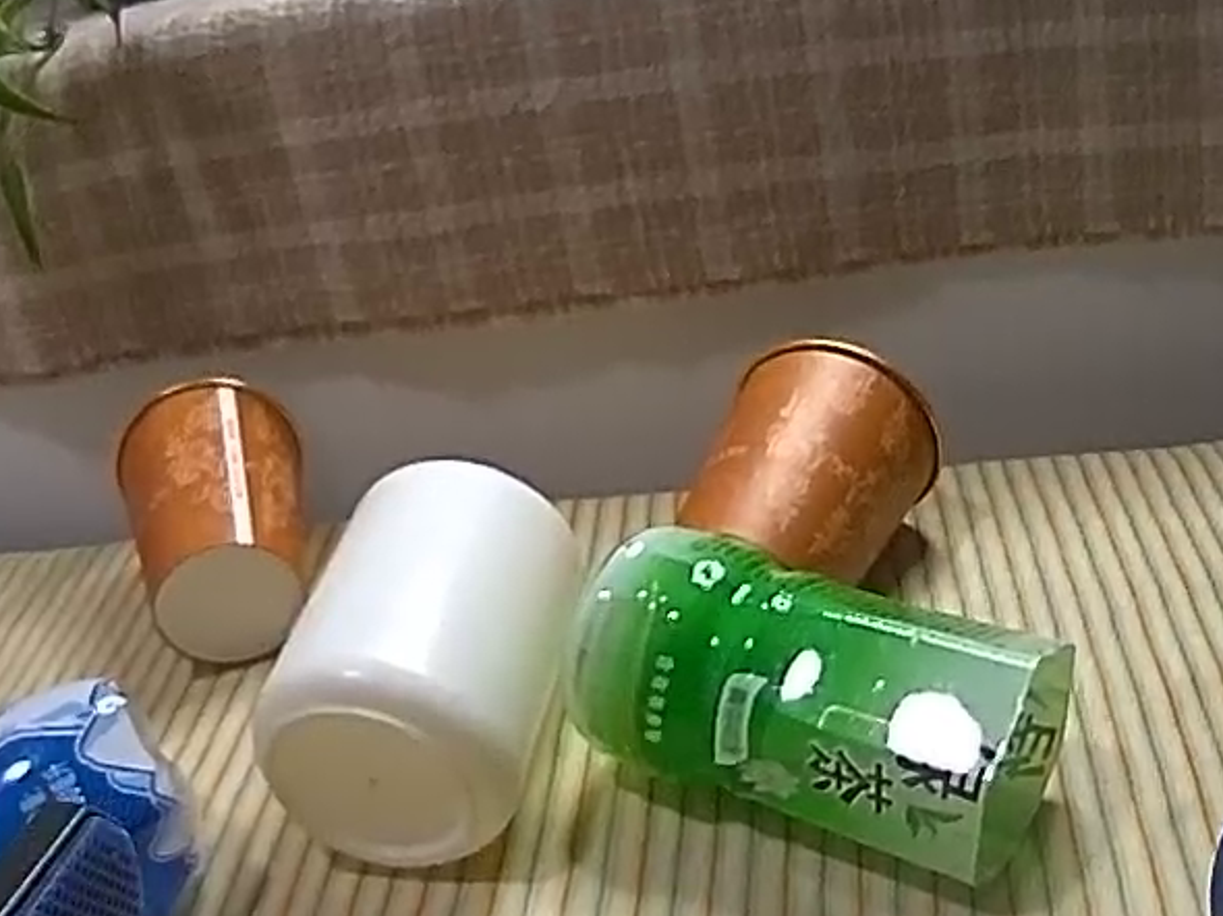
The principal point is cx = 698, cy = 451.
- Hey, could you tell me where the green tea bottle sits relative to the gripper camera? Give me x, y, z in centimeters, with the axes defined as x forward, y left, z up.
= 27.4, -4.9, -6.4
